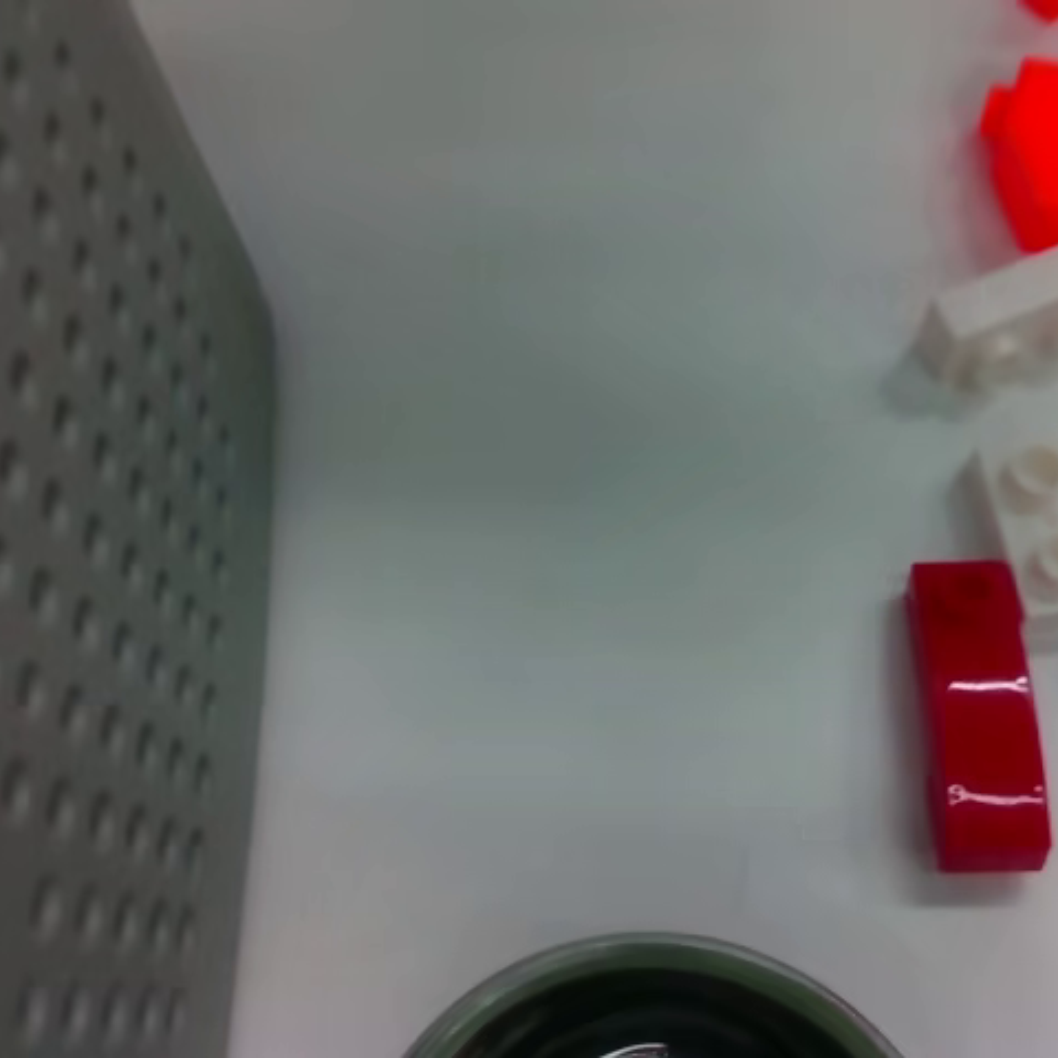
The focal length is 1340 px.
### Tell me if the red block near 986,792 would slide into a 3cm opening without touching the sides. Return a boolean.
true

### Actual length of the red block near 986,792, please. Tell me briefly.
Based on the photo, the length of the red block near 986,792 is estimated at 4.9cm.

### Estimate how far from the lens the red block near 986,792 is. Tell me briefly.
The red block near 986,792 appears at a camera distance of 20.6cm.

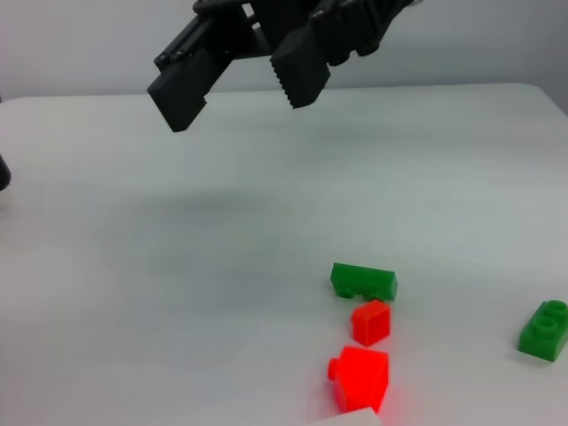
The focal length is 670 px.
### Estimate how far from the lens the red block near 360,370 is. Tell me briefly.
The red block near 360,370 appears at a camera distance of 27.3cm.

